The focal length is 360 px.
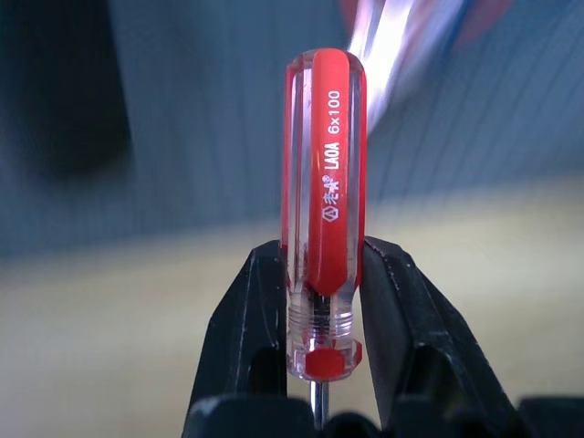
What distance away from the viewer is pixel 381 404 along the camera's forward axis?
0.073 meters

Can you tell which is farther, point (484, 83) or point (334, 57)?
point (484, 83)

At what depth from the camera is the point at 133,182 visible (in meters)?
0.261

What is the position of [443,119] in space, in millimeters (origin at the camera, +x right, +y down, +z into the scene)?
(117, -78, 274)

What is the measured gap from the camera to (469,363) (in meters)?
0.061

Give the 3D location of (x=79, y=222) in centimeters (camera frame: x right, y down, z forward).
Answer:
(-16.5, 0.1, 27.7)

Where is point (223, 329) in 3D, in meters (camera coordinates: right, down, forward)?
(-0.013, 0.021, 0.068)

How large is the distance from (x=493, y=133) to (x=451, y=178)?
0.161ft

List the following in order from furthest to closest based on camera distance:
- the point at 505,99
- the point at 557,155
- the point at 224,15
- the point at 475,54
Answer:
the point at 557,155
the point at 505,99
the point at 475,54
the point at 224,15

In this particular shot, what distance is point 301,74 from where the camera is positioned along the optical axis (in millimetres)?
97

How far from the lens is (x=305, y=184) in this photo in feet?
0.312

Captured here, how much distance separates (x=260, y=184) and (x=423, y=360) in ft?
0.762

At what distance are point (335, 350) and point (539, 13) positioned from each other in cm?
26.3

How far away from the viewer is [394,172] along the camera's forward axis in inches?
11.91

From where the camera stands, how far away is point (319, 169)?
0.093 m

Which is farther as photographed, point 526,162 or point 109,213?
point 526,162

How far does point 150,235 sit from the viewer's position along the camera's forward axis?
300mm

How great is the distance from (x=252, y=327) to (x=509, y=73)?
282 mm

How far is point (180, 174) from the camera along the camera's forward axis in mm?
264

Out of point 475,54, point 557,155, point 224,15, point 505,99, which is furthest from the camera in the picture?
point 557,155

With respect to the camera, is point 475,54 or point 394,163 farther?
point 394,163

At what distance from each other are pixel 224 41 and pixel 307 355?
0.185 meters

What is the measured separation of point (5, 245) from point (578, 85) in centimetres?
46.5
